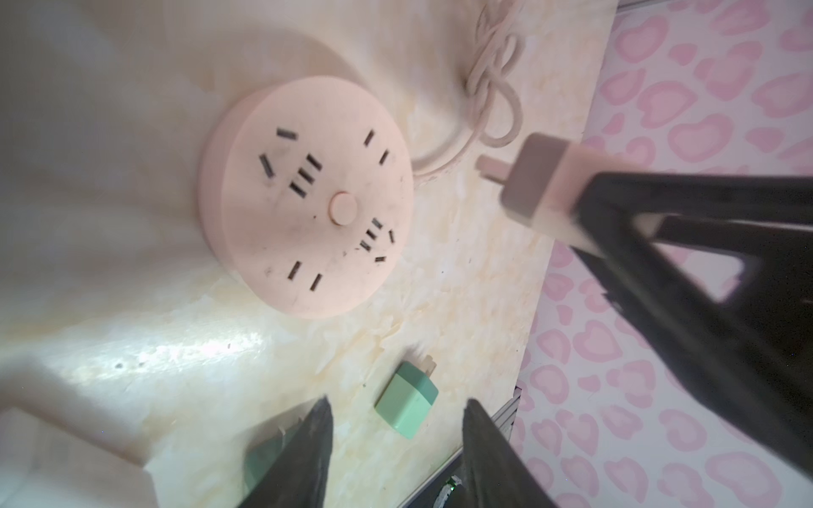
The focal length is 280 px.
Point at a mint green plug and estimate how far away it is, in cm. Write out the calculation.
Position in the image: (410, 394)
Edge pixels: (387, 387), (428, 412)
Size in the image = sqrt((428 - 387)^2 + (412 - 387)^2) = 48 px
Actual size ≈ 4.2 cm
Depth = focal length * actual size / size in the image = 280 * 4.2 / 48 = 24.5 cm
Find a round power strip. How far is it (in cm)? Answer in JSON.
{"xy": [306, 180], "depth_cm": 11.4}
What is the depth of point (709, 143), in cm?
44.0
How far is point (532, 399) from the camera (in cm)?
59.0
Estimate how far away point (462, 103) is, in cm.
22.3
